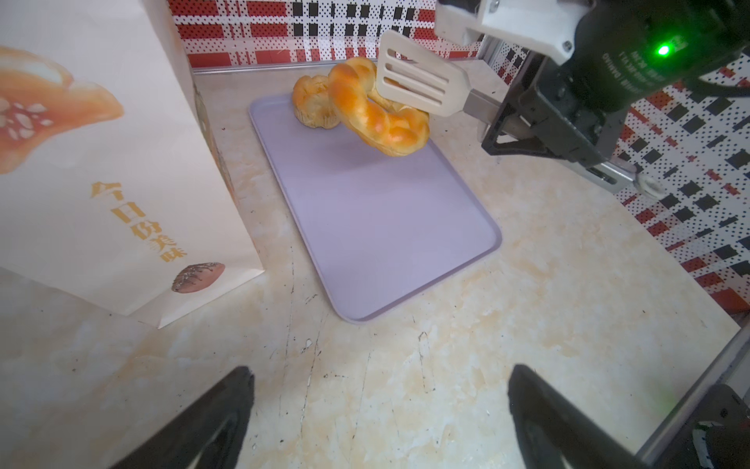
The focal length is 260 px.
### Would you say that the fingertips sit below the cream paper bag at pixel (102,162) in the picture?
yes

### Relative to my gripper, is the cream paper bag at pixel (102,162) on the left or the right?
left

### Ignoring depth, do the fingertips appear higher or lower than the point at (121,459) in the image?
higher

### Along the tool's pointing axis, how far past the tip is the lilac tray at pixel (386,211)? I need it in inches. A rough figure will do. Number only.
11

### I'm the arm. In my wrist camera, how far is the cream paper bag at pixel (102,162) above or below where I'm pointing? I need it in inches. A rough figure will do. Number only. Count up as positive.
2

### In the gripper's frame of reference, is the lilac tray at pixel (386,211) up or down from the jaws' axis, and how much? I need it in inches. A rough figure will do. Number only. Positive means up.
-2

